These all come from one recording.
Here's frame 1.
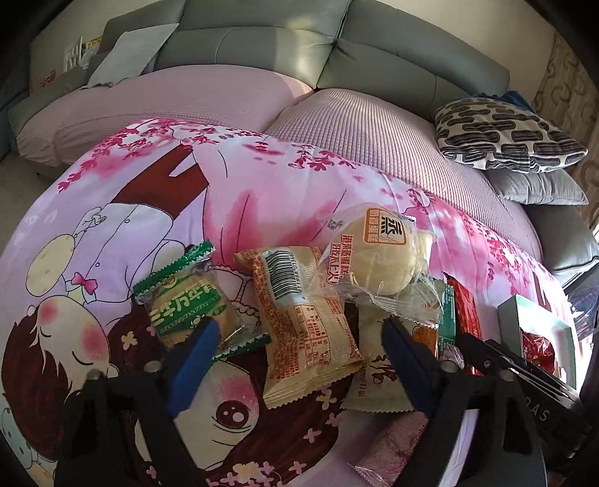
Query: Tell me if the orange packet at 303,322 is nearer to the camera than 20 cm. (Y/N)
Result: Y
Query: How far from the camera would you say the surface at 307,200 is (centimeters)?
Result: 21.6
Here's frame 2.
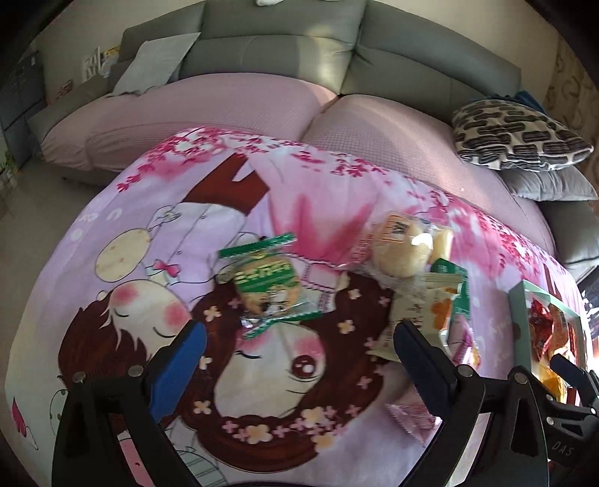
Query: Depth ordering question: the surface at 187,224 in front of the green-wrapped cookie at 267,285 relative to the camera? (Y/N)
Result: N
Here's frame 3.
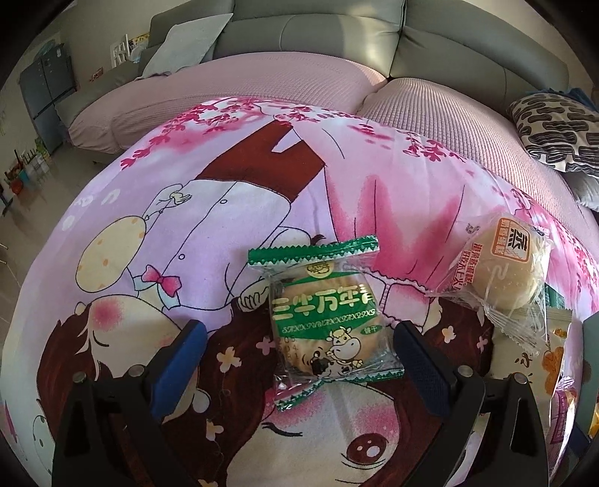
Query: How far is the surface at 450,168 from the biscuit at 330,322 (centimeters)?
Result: 20.8
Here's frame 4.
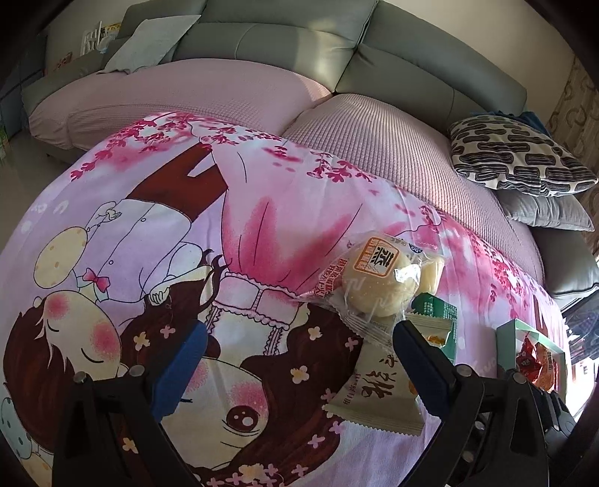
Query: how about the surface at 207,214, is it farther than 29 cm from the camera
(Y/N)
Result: N
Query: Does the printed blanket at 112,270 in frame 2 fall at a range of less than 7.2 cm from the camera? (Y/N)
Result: N
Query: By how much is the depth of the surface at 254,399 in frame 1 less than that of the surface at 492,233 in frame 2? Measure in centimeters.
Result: 15.6
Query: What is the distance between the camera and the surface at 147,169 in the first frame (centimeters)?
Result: 18.9
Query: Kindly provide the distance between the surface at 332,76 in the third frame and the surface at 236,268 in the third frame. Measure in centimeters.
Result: 50.6
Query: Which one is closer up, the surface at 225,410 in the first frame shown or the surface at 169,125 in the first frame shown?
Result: surface at 225,410 in the first frame shown
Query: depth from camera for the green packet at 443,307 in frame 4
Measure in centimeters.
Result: 16.3
